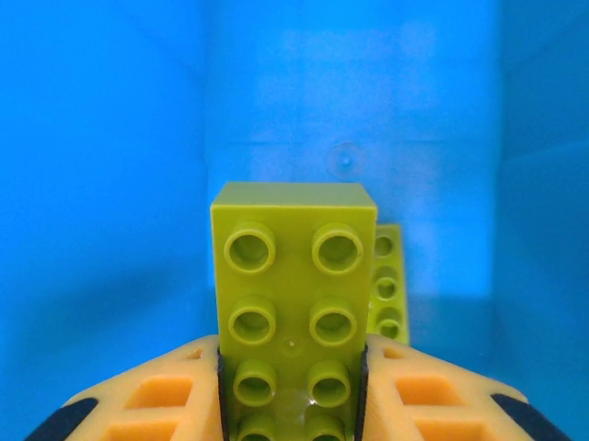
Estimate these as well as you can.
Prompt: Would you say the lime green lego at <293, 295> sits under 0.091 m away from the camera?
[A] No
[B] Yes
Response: B

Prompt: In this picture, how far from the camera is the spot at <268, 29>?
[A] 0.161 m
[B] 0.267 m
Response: A

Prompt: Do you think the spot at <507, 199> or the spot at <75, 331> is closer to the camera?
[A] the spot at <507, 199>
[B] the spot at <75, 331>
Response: B

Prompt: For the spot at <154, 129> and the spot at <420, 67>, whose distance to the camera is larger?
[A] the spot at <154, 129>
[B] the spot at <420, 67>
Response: B

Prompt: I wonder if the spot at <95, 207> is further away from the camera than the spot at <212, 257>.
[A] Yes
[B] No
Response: B

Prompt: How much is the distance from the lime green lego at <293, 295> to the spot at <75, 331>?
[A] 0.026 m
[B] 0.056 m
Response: B

